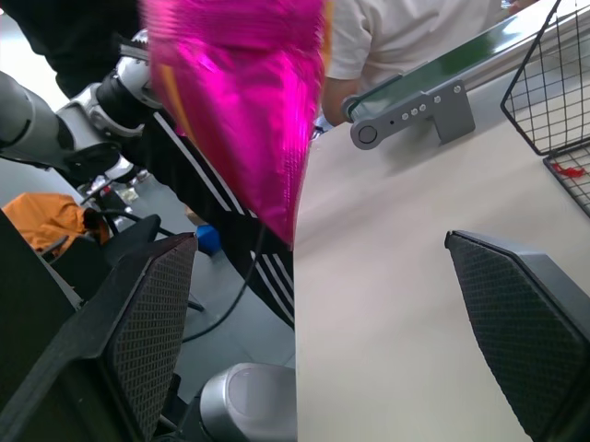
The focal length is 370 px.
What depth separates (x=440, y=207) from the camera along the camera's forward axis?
35.5cm

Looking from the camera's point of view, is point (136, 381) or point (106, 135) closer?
point (136, 381)

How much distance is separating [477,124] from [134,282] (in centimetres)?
44.8

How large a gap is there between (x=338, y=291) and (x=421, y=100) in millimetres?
244

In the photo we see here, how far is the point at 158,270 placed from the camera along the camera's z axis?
0.075 metres

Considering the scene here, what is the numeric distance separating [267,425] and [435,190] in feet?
0.978

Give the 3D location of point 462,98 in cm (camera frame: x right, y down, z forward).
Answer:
(19.9, -14.1, 41.7)

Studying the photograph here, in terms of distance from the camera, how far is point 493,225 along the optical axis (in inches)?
11.96

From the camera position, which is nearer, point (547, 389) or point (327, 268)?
point (547, 389)

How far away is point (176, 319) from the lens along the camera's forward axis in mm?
82

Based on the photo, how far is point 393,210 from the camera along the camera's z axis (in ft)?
1.281

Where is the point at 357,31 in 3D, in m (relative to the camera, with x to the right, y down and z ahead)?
(0.134, -0.379, 0.722)

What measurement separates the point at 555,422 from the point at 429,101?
41.3 centimetres

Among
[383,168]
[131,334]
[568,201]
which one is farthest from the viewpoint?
[383,168]

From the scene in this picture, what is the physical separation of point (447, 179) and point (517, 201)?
8.2 cm

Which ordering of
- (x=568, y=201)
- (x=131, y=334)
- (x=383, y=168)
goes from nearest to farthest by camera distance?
(x=131, y=334) → (x=568, y=201) → (x=383, y=168)

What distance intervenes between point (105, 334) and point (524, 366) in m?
0.077

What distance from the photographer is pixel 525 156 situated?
344 millimetres

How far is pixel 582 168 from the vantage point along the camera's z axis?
0.985 feet

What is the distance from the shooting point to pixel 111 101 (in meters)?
0.353

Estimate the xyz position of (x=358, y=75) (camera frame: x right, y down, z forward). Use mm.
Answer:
(141, -305, 755)

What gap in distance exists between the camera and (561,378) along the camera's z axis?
61mm

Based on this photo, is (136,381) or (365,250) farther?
(365,250)
